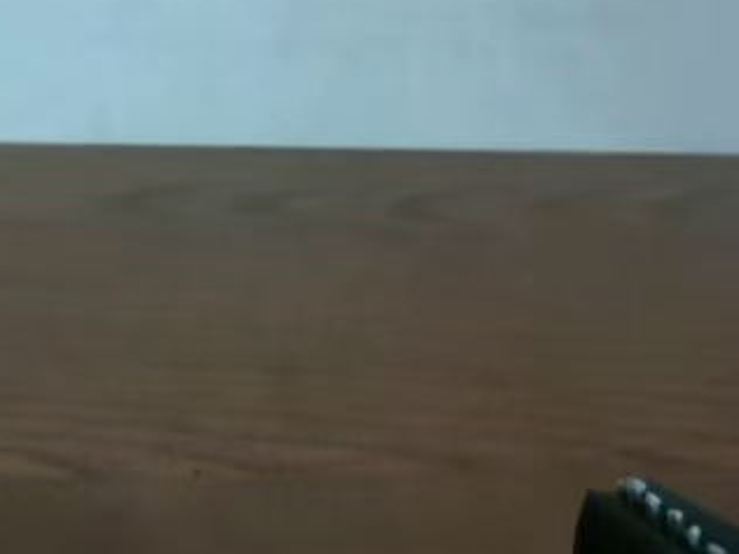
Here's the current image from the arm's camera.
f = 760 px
Of the spot at column 410, row 506 and the spot at column 263, row 370, the one with the larger depth is the spot at column 263, row 370.
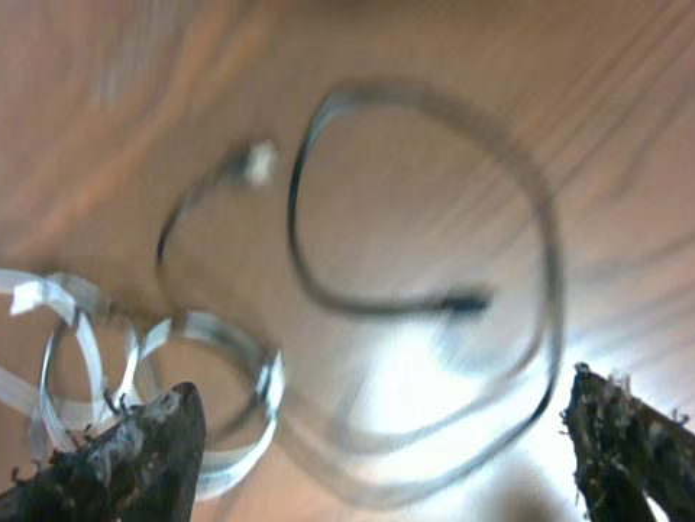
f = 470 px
Of the spot at column 87, row 405 and the spot at column 275, row 63, the one with the larger depth is the spot at column 87, row 405.
